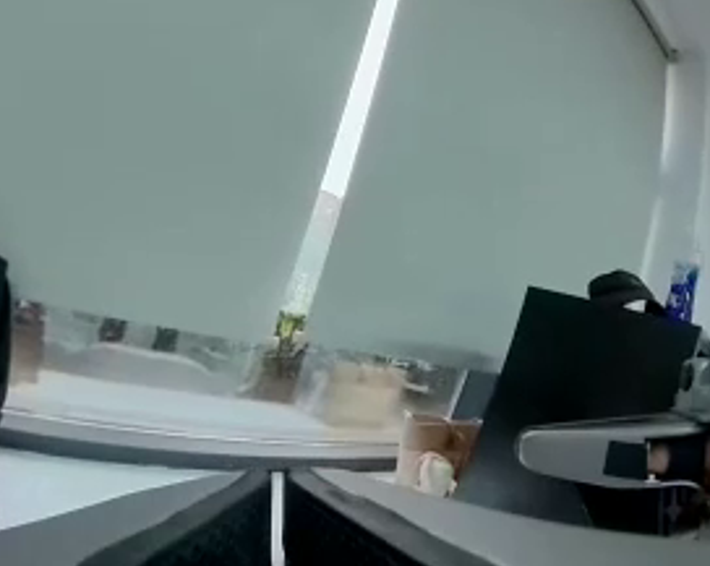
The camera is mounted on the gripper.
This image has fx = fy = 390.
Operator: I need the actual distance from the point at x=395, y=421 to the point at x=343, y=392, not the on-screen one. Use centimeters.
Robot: 25.8 cm
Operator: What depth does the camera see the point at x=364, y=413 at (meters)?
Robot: 1.385 m
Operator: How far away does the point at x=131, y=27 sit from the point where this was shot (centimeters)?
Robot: 53.6 cm
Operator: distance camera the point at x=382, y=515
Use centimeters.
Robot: 8.2 cm
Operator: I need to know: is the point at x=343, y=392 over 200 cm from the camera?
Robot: no
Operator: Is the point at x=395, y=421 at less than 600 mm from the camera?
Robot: no
